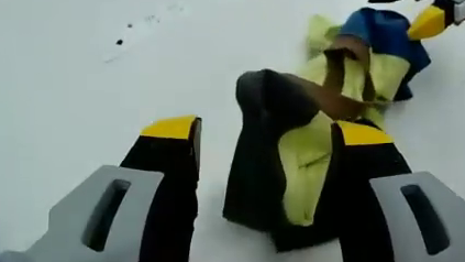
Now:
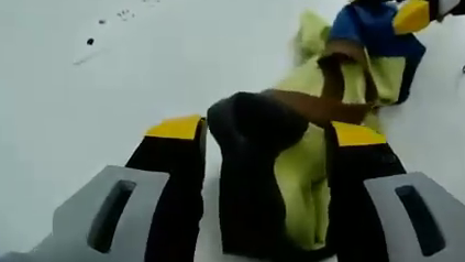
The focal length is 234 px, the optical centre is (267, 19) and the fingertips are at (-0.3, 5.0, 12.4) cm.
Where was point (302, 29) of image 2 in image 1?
[310, 32]
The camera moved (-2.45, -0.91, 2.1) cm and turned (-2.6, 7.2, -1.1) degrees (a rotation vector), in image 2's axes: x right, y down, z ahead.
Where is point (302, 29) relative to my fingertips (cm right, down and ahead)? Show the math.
Match in image 1: (310, 32)
Lens distortion: small
Corrected for the turn = (310, 32) rotated by (2.6, -7.2, 1.1) degrees = (280, 22)
Disparity in x = 280 - 302 = -22 px
Pixels from centre = 280 - 267 = 13 px
Depth = (focal length * move right - pixels from centre * move ahead) / disparity = (234 * (-2.45) - 13 * 2.1) / (-22) = (-573.3 - 27.3) / (-22) = -600.6 / (-22) = 27.3 cm
Right of the camera = (x - centre x) * depth / focal length = (302 - 267) * 27.3 / 234 = 4.1 cm
Down from the camera = (y - centre y) * depth / focal length = (29 - 19) * 27.3 / 234 = 1.2 cm
From the fingertips = (right, down, depth) - fingertips = (4.1, 1.2, 27.3) - (-0.3, 5.0, 12.4) = (4.4, -3.8, 14.9) cm
Between the fingers? no
